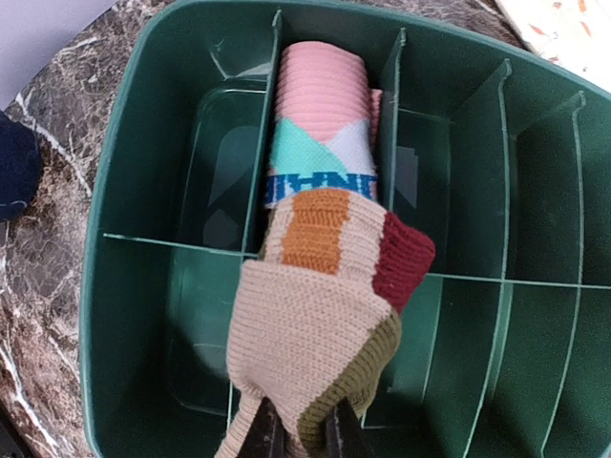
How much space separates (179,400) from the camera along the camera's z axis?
0.600 feet

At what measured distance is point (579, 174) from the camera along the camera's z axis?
0.14 metres

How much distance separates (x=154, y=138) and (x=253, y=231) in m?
0.07

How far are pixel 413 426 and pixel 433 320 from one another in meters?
0.08

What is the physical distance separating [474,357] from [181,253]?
0.18m

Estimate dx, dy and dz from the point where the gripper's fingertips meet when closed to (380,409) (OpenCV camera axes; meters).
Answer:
(0.053, 0.065, 0.098)

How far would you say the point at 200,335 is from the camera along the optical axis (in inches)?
7.44

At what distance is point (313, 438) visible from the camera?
0.07 meters

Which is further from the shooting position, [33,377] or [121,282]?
[33,377]

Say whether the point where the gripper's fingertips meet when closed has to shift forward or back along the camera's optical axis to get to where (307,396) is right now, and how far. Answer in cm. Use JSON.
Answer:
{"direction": "back", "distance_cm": 1.9}

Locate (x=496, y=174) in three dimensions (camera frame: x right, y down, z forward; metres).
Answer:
(0.103, -0.029, 0.146)

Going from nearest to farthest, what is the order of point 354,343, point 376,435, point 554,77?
1. point 354,343
2. point 554,77
3. point 376,435

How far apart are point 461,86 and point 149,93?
0.574 feet

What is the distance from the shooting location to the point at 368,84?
6.88 inches

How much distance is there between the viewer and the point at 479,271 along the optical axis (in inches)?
6.11

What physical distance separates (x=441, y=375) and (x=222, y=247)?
0.16 metres

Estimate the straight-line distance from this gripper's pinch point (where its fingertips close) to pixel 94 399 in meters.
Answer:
0.10

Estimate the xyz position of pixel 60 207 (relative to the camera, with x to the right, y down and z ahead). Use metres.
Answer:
(-0.175, -0.017, 0.199)

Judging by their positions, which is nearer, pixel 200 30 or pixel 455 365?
pixel 200 30

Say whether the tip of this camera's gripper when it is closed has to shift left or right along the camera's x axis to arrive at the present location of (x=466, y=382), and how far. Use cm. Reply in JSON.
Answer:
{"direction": "right", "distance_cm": 8.8}

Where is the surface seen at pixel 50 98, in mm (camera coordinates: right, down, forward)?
(-206, -110, 203)

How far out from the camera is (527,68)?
0.441 ft

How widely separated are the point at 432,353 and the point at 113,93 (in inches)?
11.63

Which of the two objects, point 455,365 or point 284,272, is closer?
point 284,272

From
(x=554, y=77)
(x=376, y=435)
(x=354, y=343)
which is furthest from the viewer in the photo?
(x=376, y=435)

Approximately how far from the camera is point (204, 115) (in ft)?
0.66

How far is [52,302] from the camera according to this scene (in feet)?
0.64
